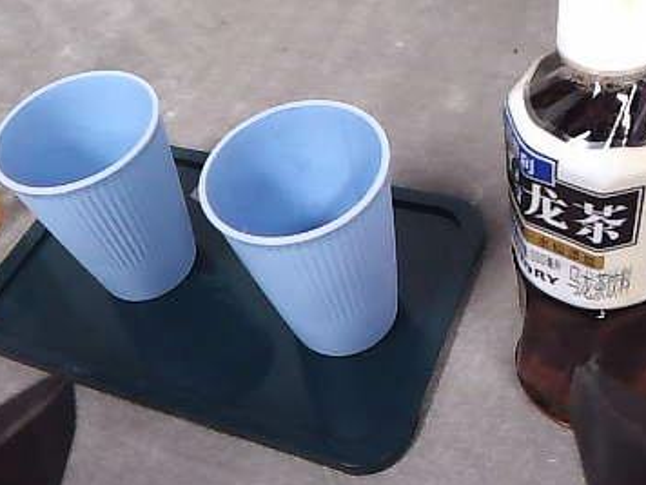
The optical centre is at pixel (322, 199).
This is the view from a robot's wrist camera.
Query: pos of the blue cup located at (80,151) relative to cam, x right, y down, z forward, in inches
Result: (-5.0, -1.0, 16.9)
